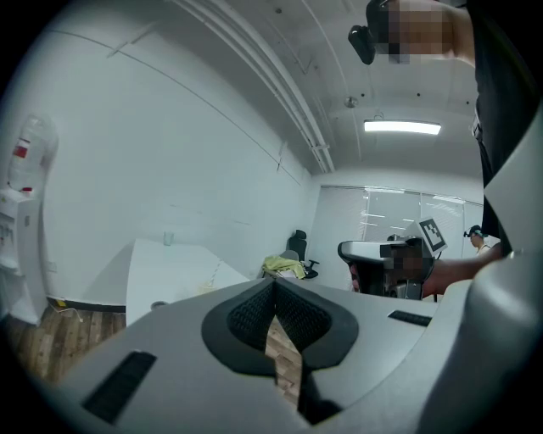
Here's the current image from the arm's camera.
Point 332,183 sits 269 cm from the camera.
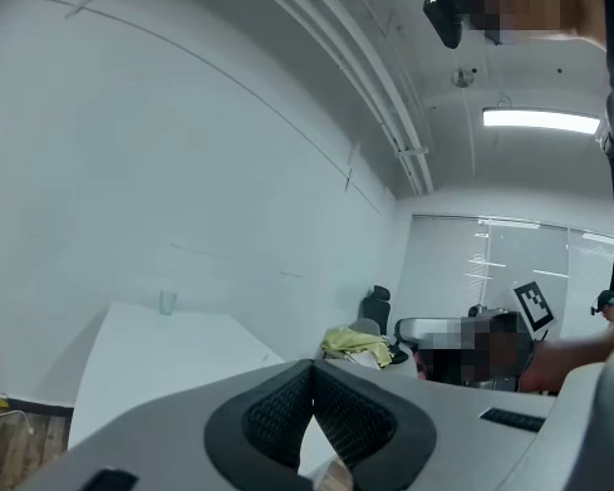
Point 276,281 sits 129 cm from the camera.
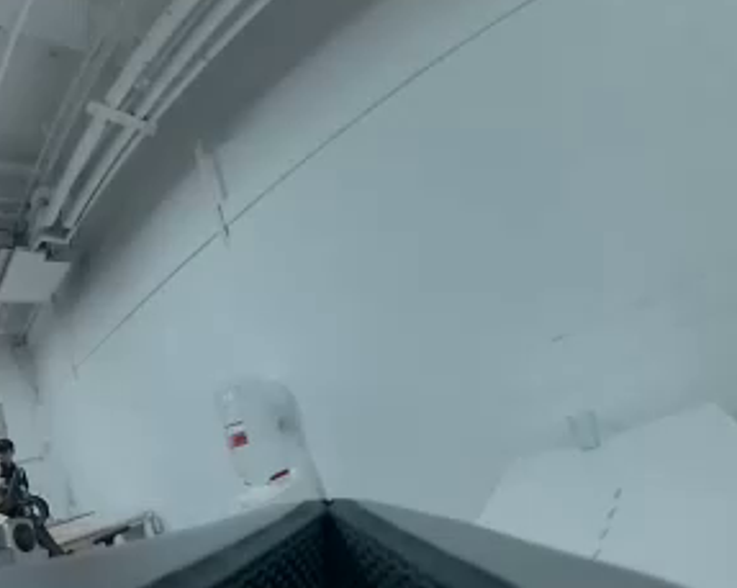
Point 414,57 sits 134 cm from the camera.
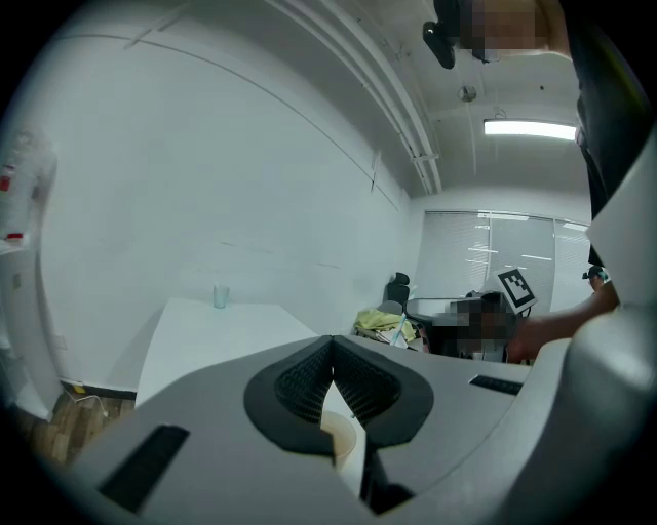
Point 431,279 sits 213 cm from the camera.
